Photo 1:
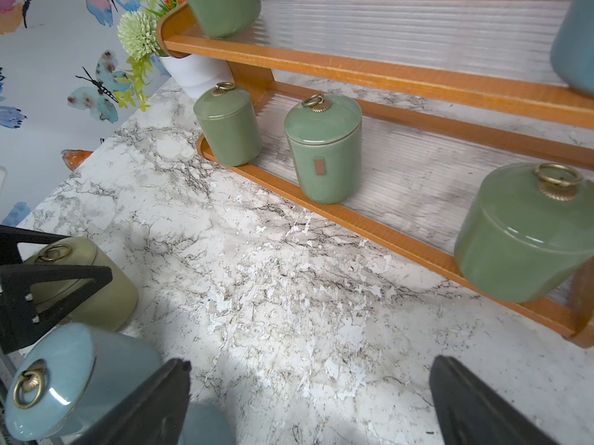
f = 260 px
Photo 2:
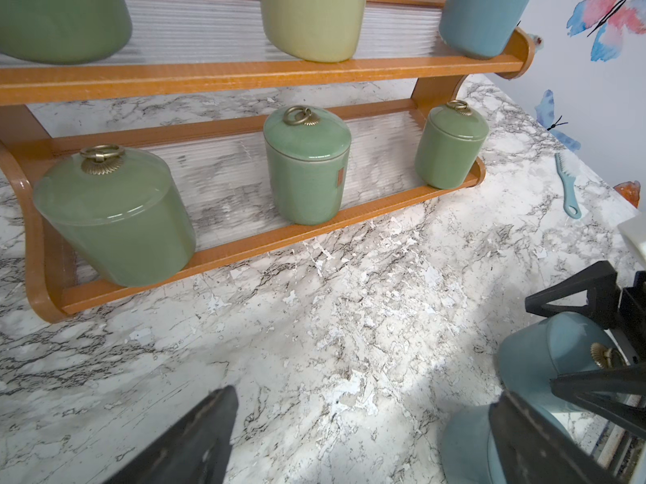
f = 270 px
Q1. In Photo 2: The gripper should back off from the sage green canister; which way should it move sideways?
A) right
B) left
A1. A

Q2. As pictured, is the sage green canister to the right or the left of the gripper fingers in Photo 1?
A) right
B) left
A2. A

